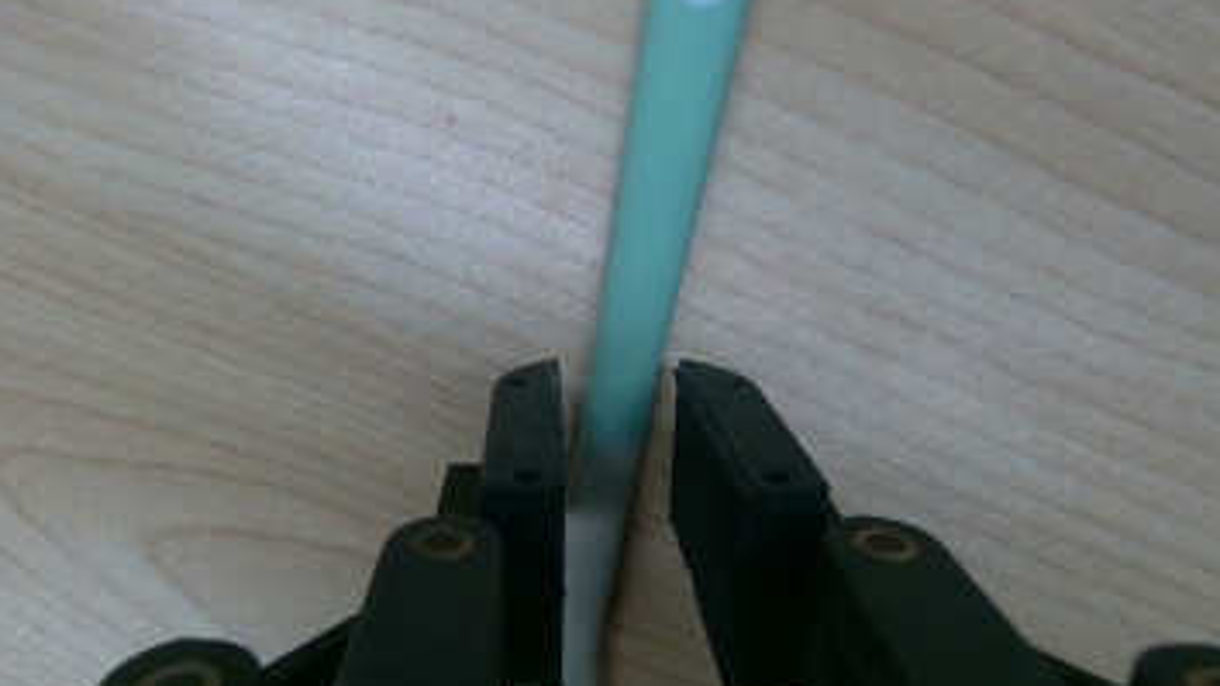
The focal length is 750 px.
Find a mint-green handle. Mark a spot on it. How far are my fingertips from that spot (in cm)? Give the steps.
Where the fingertips would meet: pixel (612, 418), depth ≈ 11.2 cm
Mint-green handle: pixel (694, 29), depth ≈ 10.6 cm
Ahead = object depth - fingertip depth = 10.6 - 11.2 = -0.6 cm
Right of the fingertips ≈ 1.1 cm
Down from the fingertips ≈ -5.6 cm
Distance = √(ahead² + right² + down²) = √((-0.6)² + 1.1² + (-5.6)²) = 5.7 cm
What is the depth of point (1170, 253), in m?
0.112
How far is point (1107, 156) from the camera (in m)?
0.112
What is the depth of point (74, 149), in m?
0.115
